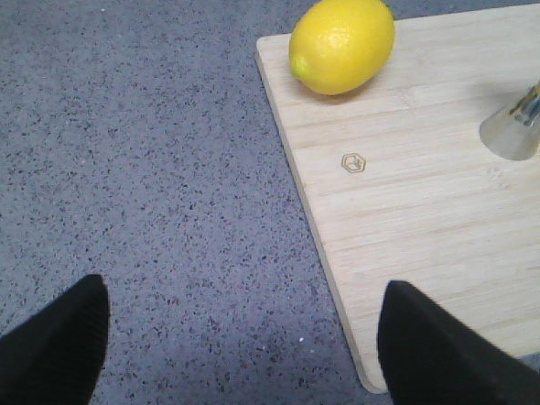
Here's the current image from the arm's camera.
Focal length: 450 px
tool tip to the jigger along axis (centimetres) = 20
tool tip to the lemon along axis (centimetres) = 21
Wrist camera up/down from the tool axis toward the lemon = up
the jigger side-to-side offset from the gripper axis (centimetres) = right: 18
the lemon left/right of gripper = right
